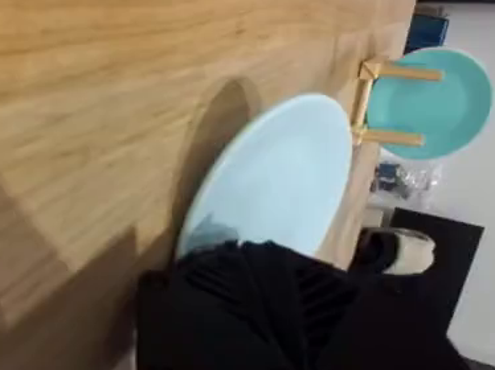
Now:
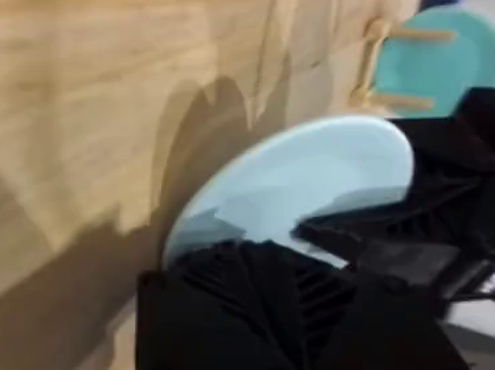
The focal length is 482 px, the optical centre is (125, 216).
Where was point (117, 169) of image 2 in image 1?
[141, 222]
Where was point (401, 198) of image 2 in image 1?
hidden
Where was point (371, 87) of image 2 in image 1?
[364, 125]
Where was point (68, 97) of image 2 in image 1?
[100, 160]
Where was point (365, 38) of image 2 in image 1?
[359, 79]
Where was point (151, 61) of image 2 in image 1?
[171, 120]
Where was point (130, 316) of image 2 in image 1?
hidden
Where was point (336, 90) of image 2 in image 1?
hidden
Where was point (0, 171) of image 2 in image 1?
[42, 232]
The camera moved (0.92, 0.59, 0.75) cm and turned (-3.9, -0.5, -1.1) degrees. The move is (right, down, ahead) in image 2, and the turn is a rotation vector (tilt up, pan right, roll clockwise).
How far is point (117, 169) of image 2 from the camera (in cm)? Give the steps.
Match in image 1: (141, 222)
Lens distortion: small
Corrected for the turn = (141, 222) rotated by (3.9, 0.5, 1.1) degrees = (145, 190)
Shift in x = 145 - 117 = 28 px
Pixels from centre = 145 - 125 = 20 px
Depth = (focal length * move right - pixels from centre * move ahead) / shift = (482 * 0.92 - 20 * 0.75) / 28 = (443.44 - 15) / 28 = 428.44 / 28 = 15.3 cm
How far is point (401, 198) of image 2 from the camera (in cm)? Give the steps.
Match in image 1: hidden, so can't triangulate
Depth by eye ≈ 20.7 cm
